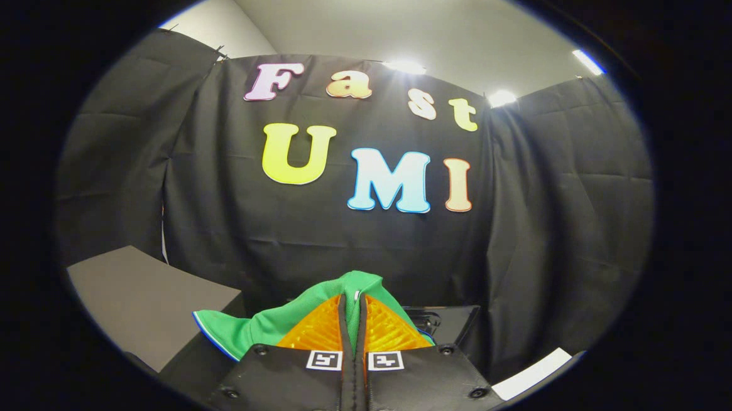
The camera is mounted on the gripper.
Check: the spot at pixel [430, 86] nearer than 20 in to camera?
Answer:
nope
distance from camera to the dark glossy panel at pixel [445, 324]?
Answer:
11.3 in
How far off is the spot at pixel [430, 86] from the dark glossy panel at pixel [445, 324]?
Answer:
49.7 in
How far from the camera would you say the spot at pixel [457, 241] is?
Answer:
36.6 in
What's the camera's distance to the spot at pixel [432, 83]?
Answer:
38.1 in
I want to know how far the spot at pixel [375, 114] is from the camera.
Answer:
34.4 in
closest to cam between the spot at pixel [296, 150] and the spot at pixel [465, 243]?
Answer:
the spot at pixel [296, 150]
Is the camera more than 20 in away from the spot at pixel [232, 162]?
Answer:
yep
